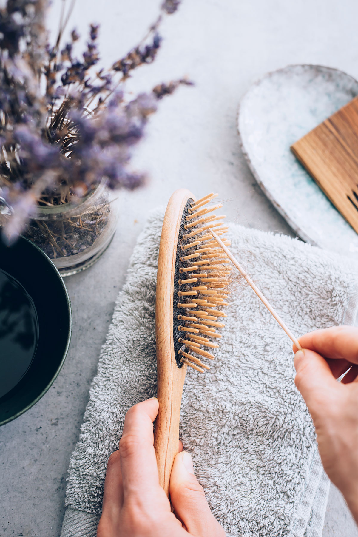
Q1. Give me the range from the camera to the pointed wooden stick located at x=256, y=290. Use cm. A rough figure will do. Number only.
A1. 24

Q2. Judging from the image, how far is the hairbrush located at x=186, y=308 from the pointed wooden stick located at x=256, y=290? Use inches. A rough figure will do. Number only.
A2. 2

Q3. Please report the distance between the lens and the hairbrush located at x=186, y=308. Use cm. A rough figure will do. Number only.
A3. 24

